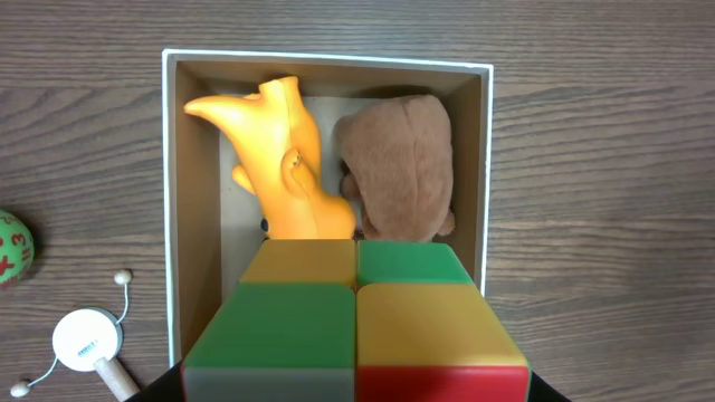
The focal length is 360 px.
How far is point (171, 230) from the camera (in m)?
0.204
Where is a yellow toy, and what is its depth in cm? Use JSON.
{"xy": [266, 122], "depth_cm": 22.9}
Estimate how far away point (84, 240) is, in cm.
29.4
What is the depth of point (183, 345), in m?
0.216
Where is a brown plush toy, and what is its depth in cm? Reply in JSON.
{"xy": [393, 137], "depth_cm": 22.7}
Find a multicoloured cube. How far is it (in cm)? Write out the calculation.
Location: (403, 342)
Edge pixels: (212, 321), (498, 321)
Size in pixels = 498 − 212 = 286 px
True size ≈ 5.0 cm
Depth = focal length × true size / size in pixels = 360 × 5.0 / 286 = 6.3 cm
